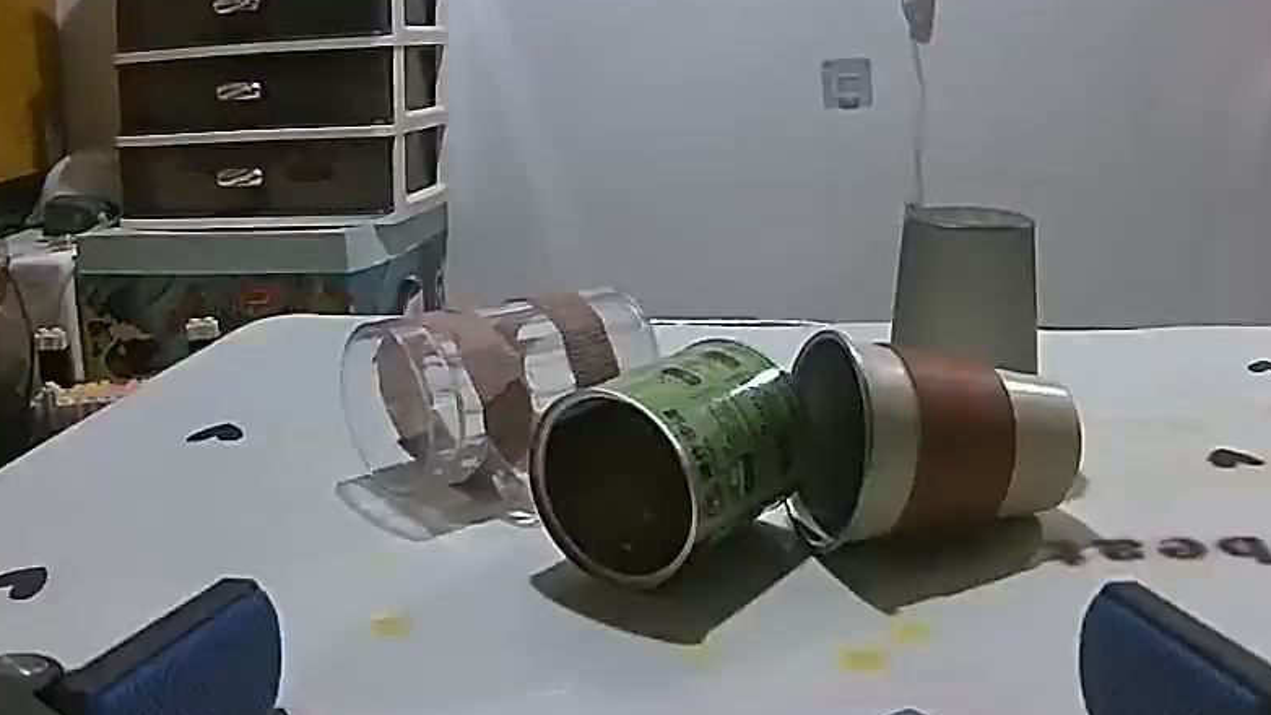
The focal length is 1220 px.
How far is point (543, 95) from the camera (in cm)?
140.2
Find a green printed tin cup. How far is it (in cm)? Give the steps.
Pixel: (623, 498)
Endpoints: (541, 518), (800, 417)
Size in pixels = sqrt((800 - 541)^2 + (518 - 417)^2) = 278 px
True size ≈ 10.5 cm
Depth = focal length * true size / size in pixels = 1220 * 10.5 / 278 = 46.1 cm
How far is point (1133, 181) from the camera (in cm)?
133.6
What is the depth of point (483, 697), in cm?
36.3
